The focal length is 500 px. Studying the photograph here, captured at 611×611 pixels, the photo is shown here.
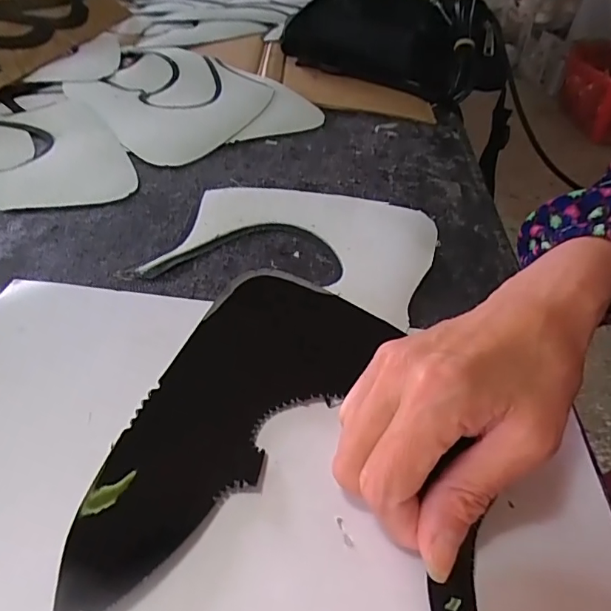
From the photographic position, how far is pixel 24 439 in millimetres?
223

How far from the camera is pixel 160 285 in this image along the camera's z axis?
0.981 feet

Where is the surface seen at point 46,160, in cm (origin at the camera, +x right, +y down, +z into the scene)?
(-20.7, -11.6, 39.9)

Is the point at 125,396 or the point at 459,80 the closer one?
the point at 125,396

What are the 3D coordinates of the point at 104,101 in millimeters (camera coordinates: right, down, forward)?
(-190, -193, 472)

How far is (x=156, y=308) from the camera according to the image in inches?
11.18

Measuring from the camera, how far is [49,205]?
1.162 ft

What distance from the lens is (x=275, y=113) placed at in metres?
0.484

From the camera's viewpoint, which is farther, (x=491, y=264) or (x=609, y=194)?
(x=491, y=264)

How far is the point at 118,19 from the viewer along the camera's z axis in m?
0.681

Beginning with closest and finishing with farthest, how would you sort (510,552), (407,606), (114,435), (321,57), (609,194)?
(407,606), (510,552), (114,435), (609,194), (321,57)

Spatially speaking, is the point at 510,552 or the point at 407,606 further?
the point at 510,552

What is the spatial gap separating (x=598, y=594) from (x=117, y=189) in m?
0.366

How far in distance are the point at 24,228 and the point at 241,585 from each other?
0.270 meters

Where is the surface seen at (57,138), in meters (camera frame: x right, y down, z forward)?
(-0.213, -0.143, 0.427)

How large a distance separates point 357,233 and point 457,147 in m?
0.210

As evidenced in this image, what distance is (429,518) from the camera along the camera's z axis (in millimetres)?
181

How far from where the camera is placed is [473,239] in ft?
1.216

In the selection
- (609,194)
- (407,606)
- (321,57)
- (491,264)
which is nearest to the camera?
(407,606)

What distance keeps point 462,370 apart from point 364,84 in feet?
1.552

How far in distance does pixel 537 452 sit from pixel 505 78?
0.586m

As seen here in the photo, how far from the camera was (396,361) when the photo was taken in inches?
7.71

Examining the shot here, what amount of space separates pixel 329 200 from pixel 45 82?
331 mm
